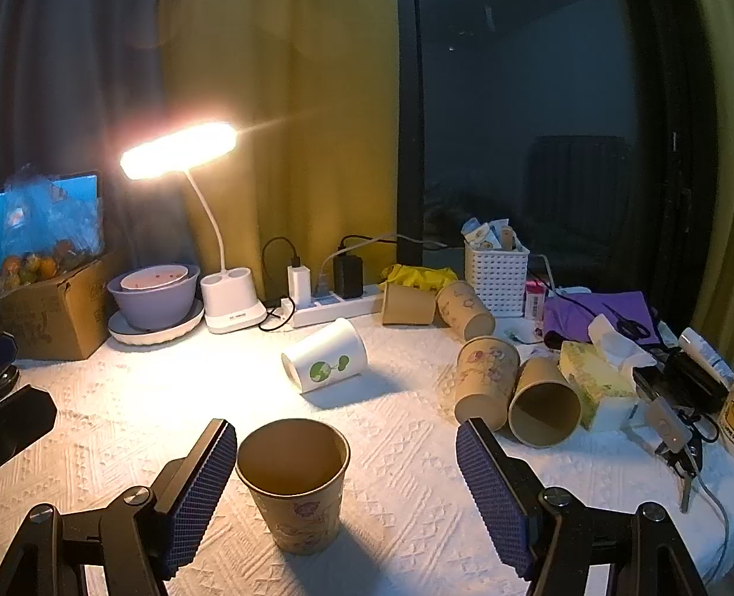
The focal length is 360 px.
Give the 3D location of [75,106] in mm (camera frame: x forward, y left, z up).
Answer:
(457, 542, 384)

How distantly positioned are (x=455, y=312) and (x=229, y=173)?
414mm

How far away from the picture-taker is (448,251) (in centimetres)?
69.3

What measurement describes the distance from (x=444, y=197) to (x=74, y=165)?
746 millimetres

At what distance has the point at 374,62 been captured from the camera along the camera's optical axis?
1.620ft

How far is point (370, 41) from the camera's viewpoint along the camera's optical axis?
474 mm

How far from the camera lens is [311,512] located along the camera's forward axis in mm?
191

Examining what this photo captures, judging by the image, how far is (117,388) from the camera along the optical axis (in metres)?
0.389

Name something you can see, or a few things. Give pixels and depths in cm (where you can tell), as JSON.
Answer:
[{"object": "white basket", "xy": [497, 279], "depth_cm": 58.5}, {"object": "white textured tablecloth", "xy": [410, 589], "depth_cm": 18.8}, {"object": "desk lamp", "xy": [180, 147], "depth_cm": 39.8}, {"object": "brown paper cup", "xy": [294, 489]}, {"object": "tissue box", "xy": [597, 380], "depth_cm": 33.5}]

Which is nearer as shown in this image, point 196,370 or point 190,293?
point 196,370

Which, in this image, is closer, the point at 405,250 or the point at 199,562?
the point at 199,562

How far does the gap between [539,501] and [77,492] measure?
0.373m

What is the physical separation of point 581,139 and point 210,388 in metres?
1.008

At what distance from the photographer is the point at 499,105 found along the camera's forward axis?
0.686 m

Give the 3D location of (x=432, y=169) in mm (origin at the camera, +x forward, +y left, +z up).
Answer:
(683, -131, 253)

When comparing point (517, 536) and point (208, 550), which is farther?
point (208, 550)

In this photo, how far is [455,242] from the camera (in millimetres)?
696

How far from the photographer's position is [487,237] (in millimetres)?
596
